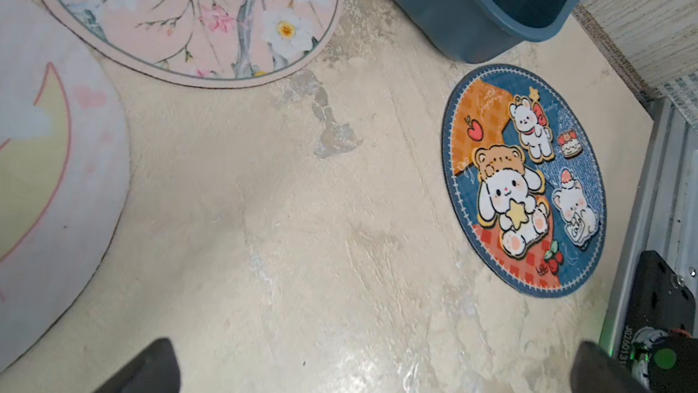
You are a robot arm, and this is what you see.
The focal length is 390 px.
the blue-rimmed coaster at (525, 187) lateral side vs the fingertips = Right
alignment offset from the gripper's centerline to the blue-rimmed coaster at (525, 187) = 110 mm to the right, 81 mm down
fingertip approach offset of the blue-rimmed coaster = 196 mm
